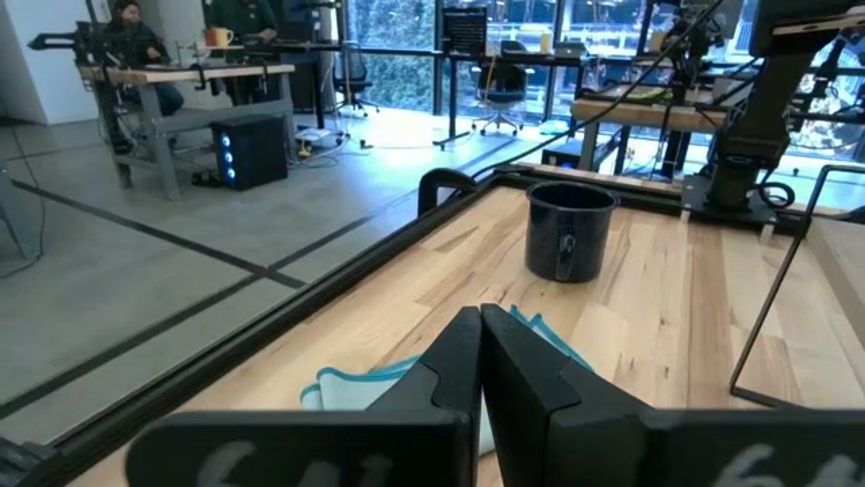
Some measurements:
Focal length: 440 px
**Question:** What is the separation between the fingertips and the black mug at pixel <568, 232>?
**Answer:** I estimate 15.1in.

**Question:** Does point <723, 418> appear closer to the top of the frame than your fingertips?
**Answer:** No.

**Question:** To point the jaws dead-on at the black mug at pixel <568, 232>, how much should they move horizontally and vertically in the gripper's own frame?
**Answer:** The gripper should go 5.1in right and 3.5in down.

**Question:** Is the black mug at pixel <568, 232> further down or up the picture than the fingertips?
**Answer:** In the picture, the black mug at pixel <568, 232> appears further up.

